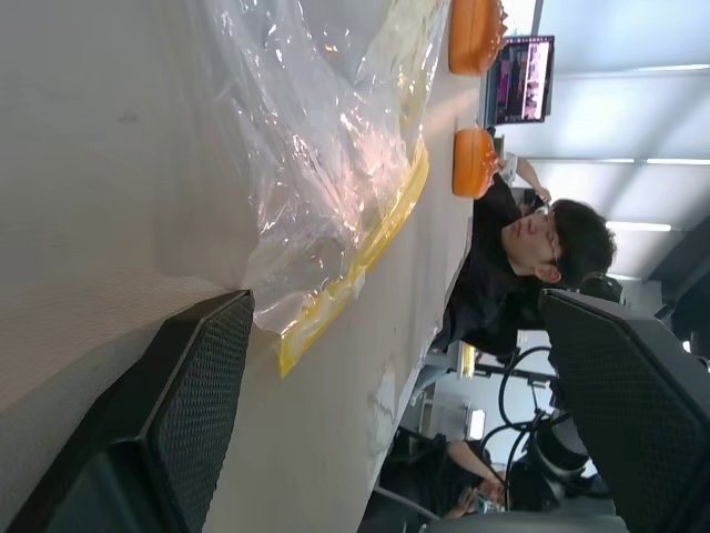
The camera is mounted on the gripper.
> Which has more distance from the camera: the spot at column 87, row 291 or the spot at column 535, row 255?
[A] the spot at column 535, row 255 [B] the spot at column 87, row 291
[A]
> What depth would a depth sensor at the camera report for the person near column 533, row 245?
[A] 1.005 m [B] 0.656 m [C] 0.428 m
[A]
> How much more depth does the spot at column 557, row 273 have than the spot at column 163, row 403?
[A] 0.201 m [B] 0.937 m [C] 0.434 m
[B]
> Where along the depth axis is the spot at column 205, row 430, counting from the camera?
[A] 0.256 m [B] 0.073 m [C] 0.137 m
[B]
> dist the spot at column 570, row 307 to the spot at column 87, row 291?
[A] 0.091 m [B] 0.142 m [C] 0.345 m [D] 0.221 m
[A]
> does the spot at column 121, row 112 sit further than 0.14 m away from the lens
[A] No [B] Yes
[A]
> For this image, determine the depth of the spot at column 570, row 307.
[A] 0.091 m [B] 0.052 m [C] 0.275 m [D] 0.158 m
[A]
